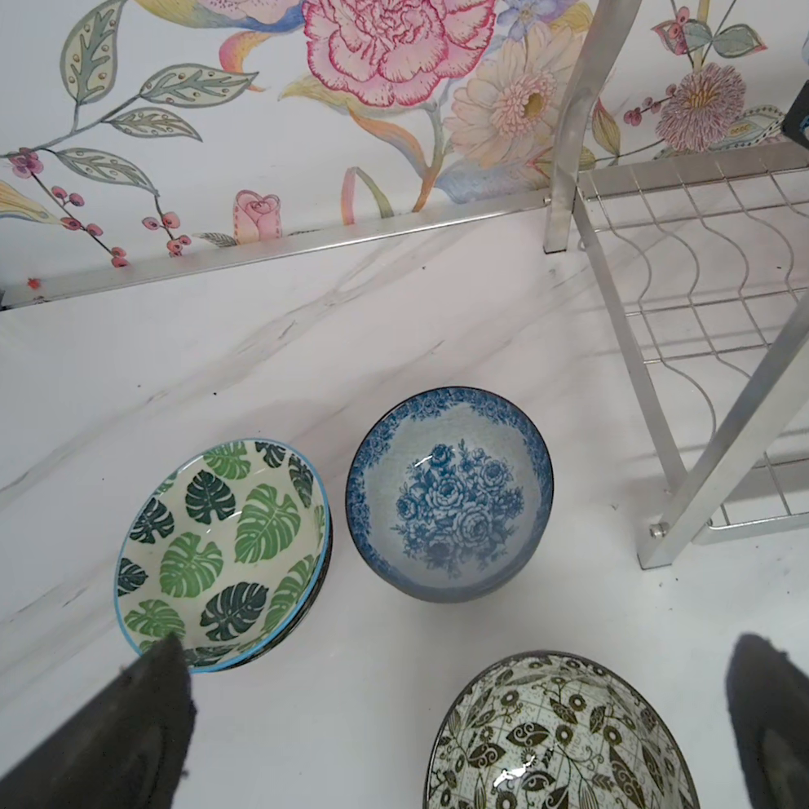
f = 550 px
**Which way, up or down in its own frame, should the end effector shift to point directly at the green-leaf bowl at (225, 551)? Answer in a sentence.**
In gripper coordinates, pointing straight at the green-leaf bowl at (225, 551) requires the gripper to move down.

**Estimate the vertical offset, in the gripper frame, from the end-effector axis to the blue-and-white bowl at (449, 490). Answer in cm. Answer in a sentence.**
In the gripper frame, the vertical correction needed to align with the blue-and-white bowl at (449, 490) is 14.2 cm down.

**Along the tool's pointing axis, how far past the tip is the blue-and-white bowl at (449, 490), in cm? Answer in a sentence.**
Measured along the approach axis, the fingertips are short of the blue-and-white bowl at (449, 490) by 21.6 cm.

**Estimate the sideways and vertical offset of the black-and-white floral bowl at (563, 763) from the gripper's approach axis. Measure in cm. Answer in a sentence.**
In the gripper's own frame, pointing the fingers straight at the black-and-white floral bowl at (563, 763) calls for a shift of 5.2 cm to the right and 20.8 cm down.

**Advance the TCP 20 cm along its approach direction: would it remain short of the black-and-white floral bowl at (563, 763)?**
no

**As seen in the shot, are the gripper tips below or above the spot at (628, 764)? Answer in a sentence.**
In the shot, the gripper tips are above the spot at (628, 764).

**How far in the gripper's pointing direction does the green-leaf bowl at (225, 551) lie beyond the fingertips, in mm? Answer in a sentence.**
Counting only the direction the gripper points, the green-leaf bowl at (225, 551) is ahead of the jaw tips by 194 mm.

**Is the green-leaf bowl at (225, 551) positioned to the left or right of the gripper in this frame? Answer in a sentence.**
To line up with the green-leaf bowl at (225, 551), the gripper must shift left.

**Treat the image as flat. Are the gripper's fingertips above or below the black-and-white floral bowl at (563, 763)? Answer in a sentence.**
In the image, the gripper's fingertips are above the black-and-white floral bowl at (563, 763).

